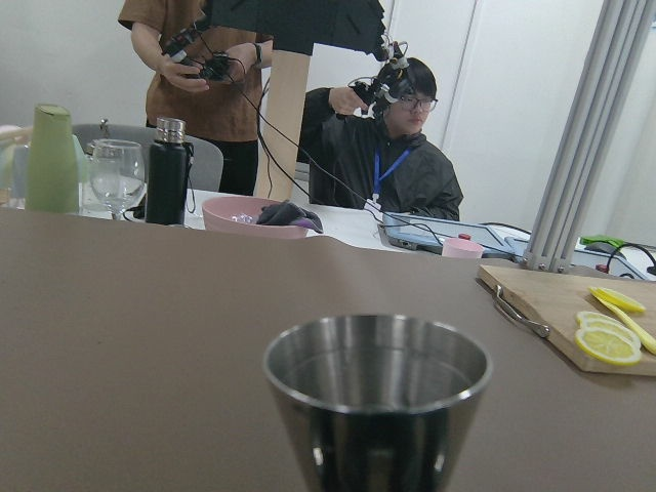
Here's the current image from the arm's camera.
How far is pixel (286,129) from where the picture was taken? 123 centimetres
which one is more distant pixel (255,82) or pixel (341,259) pixel (255,82)
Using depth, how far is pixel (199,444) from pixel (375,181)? 141 centimetres
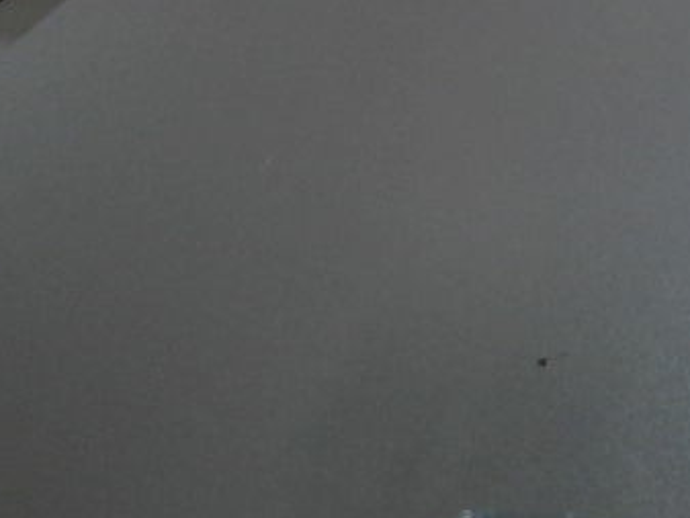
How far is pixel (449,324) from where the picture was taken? 25 centimetres
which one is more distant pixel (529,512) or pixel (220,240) pixel (220,240)
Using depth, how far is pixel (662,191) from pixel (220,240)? 13 centimetres
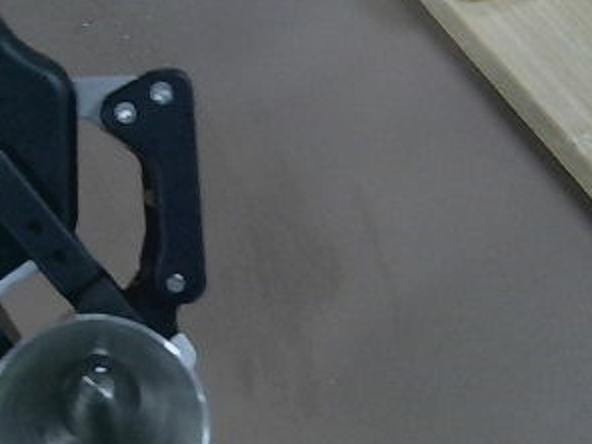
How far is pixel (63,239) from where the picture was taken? 21 centimetres
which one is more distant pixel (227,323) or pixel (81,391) pixel (227,323)
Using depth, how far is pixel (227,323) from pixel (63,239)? 21 centimetres
